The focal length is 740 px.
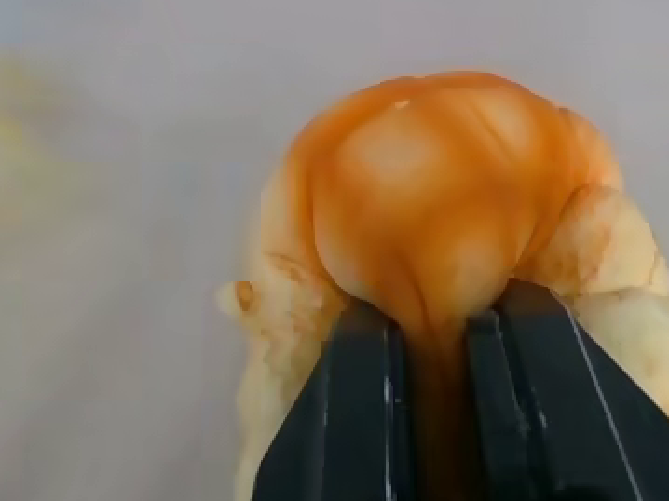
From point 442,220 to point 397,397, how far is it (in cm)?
2.3

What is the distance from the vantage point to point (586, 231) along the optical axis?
94 mm

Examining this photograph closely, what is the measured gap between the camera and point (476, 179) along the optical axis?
0.085 meters

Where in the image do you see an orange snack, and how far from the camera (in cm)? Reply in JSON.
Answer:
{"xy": [440, 205], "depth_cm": 8.2}

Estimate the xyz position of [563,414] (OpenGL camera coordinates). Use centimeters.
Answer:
(2.0, -1.4, -6.3)

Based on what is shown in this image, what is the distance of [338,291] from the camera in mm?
89

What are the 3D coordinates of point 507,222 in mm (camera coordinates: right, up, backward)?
(21, 3, -86)

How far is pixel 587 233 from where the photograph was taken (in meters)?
0.094

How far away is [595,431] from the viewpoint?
6.2 cm

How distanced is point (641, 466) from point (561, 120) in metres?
0.054

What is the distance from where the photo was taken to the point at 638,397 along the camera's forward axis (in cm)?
6.5

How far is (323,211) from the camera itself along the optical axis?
8.7 centimetres

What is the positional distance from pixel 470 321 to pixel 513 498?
0.076 ft

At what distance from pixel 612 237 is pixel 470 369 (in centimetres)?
3.5

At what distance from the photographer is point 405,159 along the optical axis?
0.085 m
